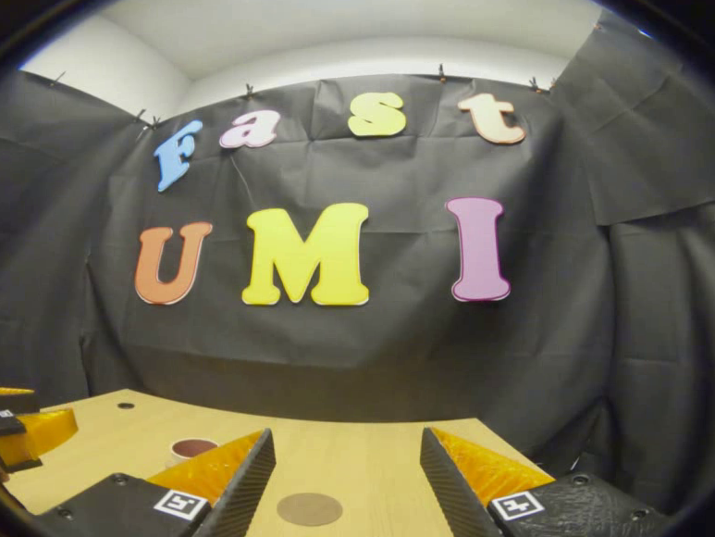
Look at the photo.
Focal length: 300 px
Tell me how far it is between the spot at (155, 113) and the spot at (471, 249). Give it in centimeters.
Looks like 178 centimeters.
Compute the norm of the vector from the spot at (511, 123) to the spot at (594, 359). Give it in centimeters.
94 centimeters
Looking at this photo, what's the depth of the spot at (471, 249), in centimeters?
Roughly 71 centimeters.
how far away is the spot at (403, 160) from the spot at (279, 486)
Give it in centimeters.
Just about 97 centimeters.
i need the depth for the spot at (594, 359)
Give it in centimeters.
The depth is 57 centimeters.
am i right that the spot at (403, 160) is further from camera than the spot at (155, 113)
No
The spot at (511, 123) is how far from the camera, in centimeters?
Close to 87 centimeters.
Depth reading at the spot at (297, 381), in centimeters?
About 66 centimeters.
